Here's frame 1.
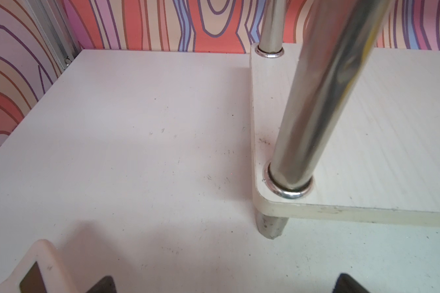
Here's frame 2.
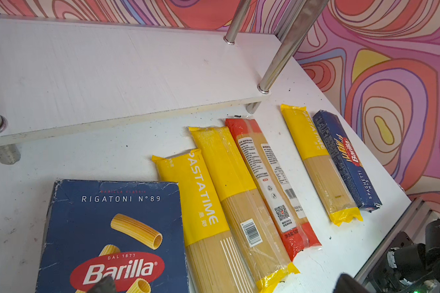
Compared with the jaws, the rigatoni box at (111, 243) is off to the left.
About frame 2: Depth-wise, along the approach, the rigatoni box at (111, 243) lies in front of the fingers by 11.7 cm.
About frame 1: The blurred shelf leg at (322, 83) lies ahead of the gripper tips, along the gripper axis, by 2.6 cm.
